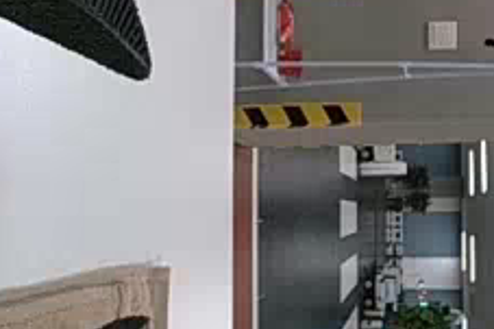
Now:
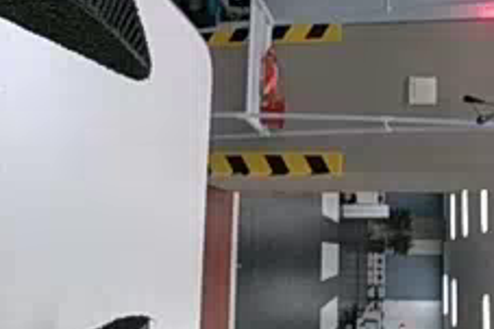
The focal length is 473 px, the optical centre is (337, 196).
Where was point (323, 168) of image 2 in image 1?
[341, 118]
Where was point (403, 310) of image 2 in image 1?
[422, 267]
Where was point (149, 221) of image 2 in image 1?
[182, 136]
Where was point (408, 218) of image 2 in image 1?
[425, 176]
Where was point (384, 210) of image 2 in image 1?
[401, 167]
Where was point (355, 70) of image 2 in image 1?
[373, 16]
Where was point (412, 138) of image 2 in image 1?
[432, 84]
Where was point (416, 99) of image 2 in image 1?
[436, 44]
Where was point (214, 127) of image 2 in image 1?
[235, 83]
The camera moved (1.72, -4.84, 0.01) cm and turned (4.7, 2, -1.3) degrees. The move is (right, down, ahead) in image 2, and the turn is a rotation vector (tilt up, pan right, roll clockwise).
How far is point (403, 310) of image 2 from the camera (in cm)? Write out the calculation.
In image 1: (422, 267)
Lens distortion: small
Corrected for the turn = (422, 267) rotated by (-4.7, -2, 1.3) degrees = (404, 308)
Disparity in y = 308 - 310 = -2 px, too small to triangulate
Estimated depth ≈ 1200.1 cm
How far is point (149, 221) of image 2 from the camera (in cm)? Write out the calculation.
In image 1: (182, 136)
Lens distortion: small
Corrected for the turn = (182, 136) rotated by (-4.7, -2, 1.3) degrees = (166, 171)
Disparity in y = 171 - 221 = -50 px
Pixels from centre = 171 - 196 = -25 px
Depth = (focal length * move down - pixels from centre * move ahead) / disparity = (473 * (-4.84) - (-25) * 0.01) / (-50) = (-2289.32 - (-0.25)) / (-50) = -2289.07 / (-50) = 45.8 cm
